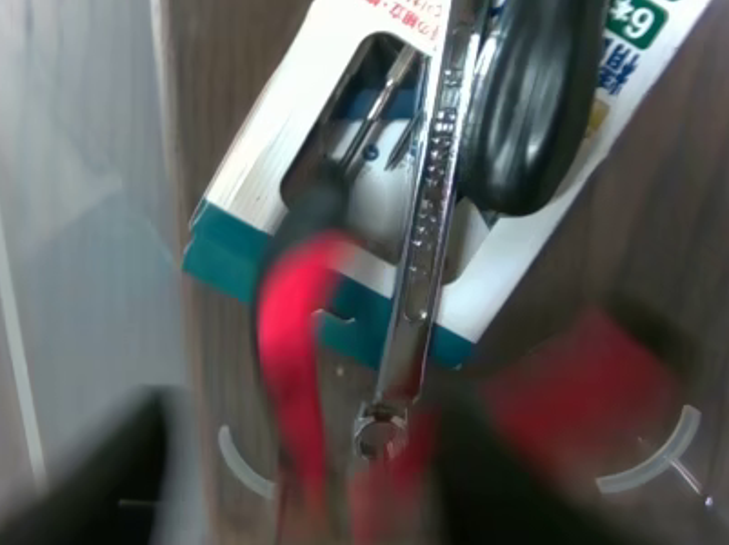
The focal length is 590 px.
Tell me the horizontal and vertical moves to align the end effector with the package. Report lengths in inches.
0.7 inches to the right and 2.3 inches up.
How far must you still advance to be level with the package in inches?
2.2 inches.
